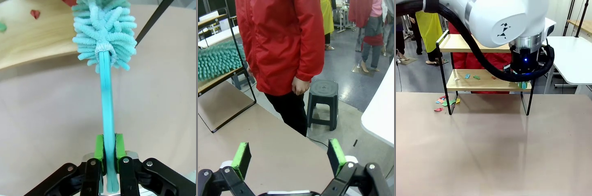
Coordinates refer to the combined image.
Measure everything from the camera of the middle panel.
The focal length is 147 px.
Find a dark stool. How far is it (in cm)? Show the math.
Position in the image: (323, 88)
Edge pixels: (321, 124), (326, 79)
Span in the image = √((326 − 321)² + (124 − 79)²) = 45 px
Real span ≈ 44.2 cm
Depth = focal length × real span / span in the image = 147 × 44.2 / 45 = 144.4 cm
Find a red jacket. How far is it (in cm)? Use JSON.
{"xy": [279, 45], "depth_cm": 56.9}
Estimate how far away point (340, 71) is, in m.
2.28
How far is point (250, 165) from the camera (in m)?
0.38
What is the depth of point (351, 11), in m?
1.66
